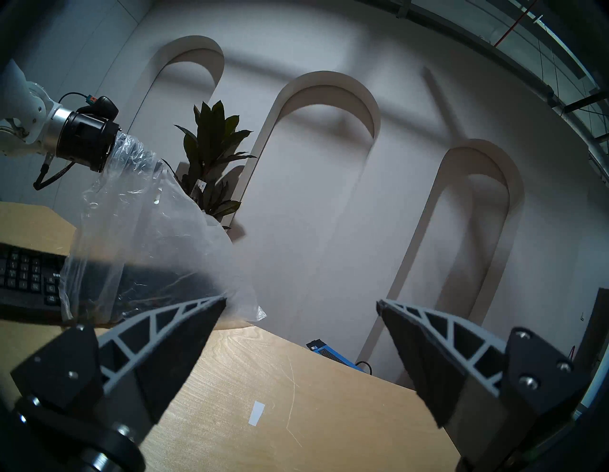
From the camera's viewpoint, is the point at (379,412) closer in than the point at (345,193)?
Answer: yes
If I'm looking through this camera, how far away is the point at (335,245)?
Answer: 1.61 m
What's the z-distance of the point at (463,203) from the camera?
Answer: 1.74 m
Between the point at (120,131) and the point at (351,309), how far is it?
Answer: 1.59 m
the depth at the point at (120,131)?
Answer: 0.30 m
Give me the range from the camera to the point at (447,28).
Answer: 1.56 m
